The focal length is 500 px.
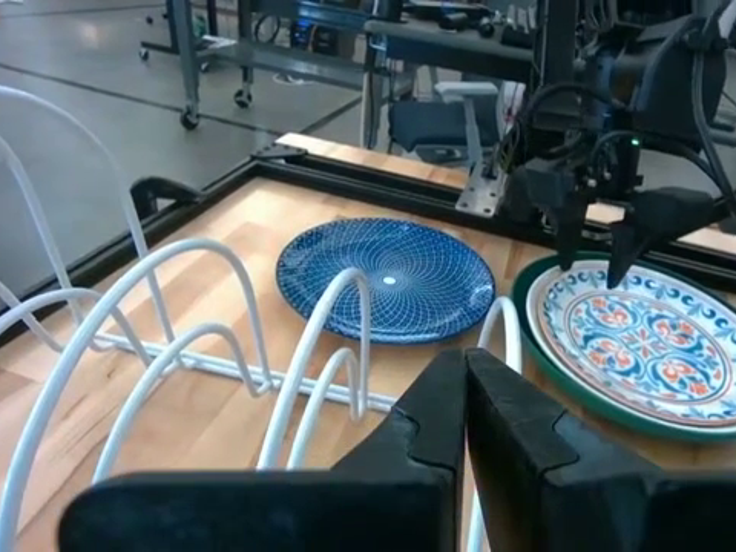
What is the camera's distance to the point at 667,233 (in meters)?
0.387

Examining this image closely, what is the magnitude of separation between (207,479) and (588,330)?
465 mm

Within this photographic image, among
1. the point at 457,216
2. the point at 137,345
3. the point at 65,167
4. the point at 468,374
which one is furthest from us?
the point at 65,167

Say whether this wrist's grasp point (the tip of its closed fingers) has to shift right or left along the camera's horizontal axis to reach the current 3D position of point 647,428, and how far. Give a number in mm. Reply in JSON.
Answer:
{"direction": "right", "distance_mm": 178}

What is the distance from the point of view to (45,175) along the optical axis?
2.429 meters

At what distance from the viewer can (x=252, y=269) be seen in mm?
518

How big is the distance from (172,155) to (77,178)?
0.461 metres

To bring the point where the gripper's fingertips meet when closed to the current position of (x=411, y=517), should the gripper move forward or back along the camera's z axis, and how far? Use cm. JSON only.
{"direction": "back", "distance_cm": 7.3}

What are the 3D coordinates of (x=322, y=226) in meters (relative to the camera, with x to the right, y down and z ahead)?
(-0.048, -0.055, 0.559)

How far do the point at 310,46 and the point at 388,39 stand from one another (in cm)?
277.2

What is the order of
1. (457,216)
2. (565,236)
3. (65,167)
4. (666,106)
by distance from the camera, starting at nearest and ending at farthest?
1. (666,106)
2. (565,236)
3. (457,216)
4. (65,167)

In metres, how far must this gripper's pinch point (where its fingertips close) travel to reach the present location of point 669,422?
0.310

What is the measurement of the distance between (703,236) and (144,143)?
9.148 feet

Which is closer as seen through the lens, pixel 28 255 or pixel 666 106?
pixel 666 106

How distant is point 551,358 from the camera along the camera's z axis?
0.392 meters

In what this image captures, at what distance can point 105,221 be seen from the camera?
7.097ft

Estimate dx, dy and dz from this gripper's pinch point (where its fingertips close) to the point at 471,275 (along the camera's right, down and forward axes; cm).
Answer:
(8.6, -2.1, 39.9)

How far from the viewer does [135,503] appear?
0.119 feet

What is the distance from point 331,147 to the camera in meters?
0.818

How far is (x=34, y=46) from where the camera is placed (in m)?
3.875

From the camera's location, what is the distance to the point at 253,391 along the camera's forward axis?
374mm

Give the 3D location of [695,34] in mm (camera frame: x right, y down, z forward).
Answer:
(221, -164, 312)

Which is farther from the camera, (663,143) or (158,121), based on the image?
(158,121)

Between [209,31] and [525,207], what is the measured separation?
374.1 centimetres

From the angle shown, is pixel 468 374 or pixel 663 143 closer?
pixel 468 374

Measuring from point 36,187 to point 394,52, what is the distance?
1.987 meters

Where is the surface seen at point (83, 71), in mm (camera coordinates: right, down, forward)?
(-1917, -1391, 3574)
